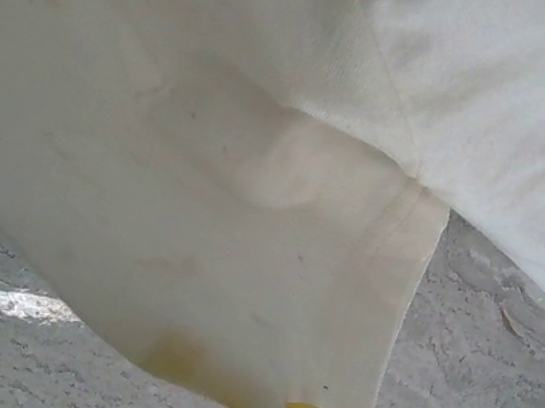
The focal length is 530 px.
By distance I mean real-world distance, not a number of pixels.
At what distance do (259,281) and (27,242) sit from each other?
2.66 inches

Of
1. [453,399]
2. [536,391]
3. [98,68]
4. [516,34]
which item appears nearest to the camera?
[98,68]

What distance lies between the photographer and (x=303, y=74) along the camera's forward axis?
0.142 metres

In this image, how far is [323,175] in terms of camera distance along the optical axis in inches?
6.31

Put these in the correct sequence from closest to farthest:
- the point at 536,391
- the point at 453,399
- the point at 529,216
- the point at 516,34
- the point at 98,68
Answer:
the point at 98,68 < the point at 516,34 < the point at 529,216 < the point at 453,399 < the point at 536,391

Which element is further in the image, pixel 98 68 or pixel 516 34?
pixel 516 34

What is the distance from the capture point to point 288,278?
0.168 m

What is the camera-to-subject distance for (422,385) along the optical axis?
8.29 inches

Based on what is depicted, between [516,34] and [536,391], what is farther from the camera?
[536,391]

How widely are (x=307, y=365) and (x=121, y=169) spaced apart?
0.094 metres

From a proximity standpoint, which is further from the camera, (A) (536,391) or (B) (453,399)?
(A) (536,391)

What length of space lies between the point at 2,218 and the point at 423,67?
119mm

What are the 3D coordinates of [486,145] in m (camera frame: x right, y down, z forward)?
(0.067, -0.018, 0.167)

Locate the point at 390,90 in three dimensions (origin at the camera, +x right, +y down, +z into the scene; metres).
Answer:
(0.033, -0.032, 0.149)

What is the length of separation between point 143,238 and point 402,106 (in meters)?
0.083

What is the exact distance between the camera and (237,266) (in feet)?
0.525

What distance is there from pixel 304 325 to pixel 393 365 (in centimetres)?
4.8

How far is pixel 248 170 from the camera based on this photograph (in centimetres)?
14.9

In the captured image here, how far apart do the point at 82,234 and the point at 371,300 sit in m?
0.099

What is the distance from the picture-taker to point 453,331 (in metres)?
0.206

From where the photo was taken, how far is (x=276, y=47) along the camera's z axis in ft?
0.454

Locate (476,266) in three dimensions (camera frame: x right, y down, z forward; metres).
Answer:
(0.077, 0.024, 0.199)

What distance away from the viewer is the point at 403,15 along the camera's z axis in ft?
0.463
